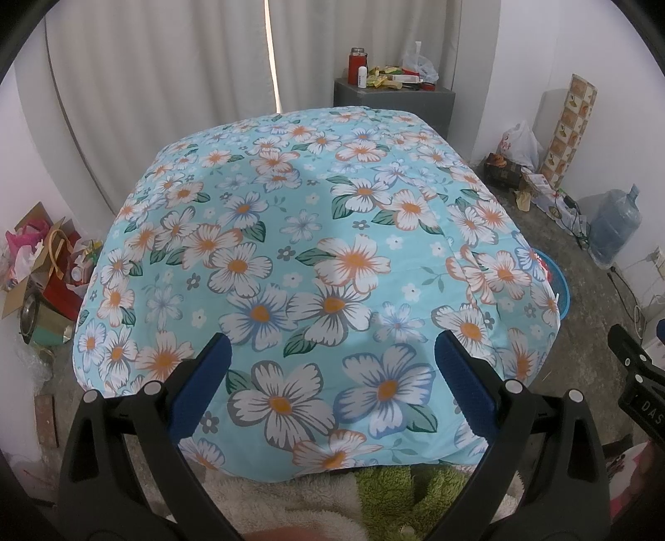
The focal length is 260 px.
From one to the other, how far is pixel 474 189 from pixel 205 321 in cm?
38.3

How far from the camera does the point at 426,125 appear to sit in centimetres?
47.3

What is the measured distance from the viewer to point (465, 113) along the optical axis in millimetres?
1089

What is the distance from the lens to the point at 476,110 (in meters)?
1.008

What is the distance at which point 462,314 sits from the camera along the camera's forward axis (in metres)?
0.205

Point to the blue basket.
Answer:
(559,287)

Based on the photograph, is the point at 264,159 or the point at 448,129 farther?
the point at 448,129

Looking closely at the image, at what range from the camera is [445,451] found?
0.471 feet

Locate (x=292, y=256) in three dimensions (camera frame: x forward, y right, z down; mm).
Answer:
(247, -41, -9)

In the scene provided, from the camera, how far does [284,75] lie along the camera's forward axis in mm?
877

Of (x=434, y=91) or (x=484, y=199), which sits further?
(x=434, y=91)

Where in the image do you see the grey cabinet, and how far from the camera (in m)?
[395, 100], 0.922 m

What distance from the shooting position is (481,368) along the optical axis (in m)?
0.080

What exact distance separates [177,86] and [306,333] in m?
1.207

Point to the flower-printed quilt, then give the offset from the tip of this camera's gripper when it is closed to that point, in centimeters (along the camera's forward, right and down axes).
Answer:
(316,258), offset (11.4, -1.7, -4.1)

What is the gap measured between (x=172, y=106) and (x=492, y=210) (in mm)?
1258

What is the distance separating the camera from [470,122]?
108.5cm

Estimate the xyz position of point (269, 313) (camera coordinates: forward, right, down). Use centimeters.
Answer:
(21.1, -5.6, 4.1)

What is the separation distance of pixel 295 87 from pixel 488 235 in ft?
3.538

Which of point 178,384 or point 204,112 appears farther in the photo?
point 204,112
